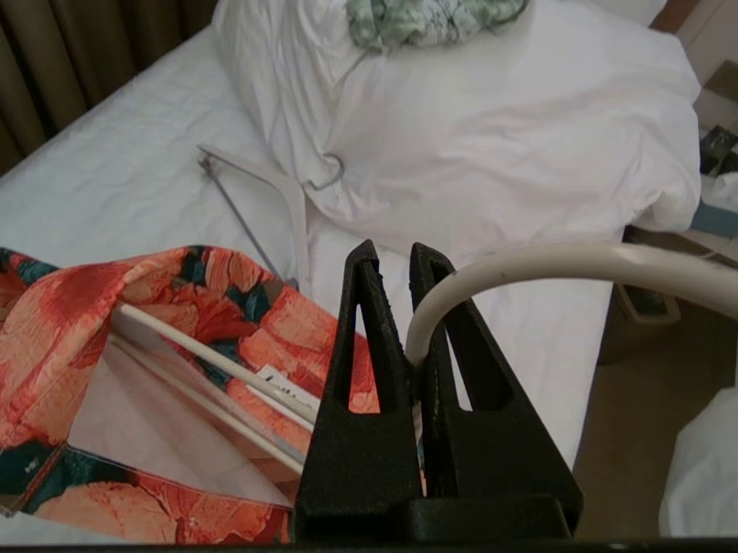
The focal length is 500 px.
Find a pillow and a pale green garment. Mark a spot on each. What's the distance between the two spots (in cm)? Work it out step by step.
Pillow: pixel (512, 137), depth: about 90.0 cm
Pale green garment: pixel (393, 24), depth: about 83.6 cm
Gap in the image plane: about 28.1 cm
Depth gap = 90.0 - 83.6 = 6.4 cm
Distance = sqrt(gap in the image plane^2 + depth gap^2) = sqrt(28.1^2 + 6.4^2) = 28.8 cm
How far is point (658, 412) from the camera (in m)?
1.533
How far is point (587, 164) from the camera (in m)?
0.928
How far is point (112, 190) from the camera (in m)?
0.981
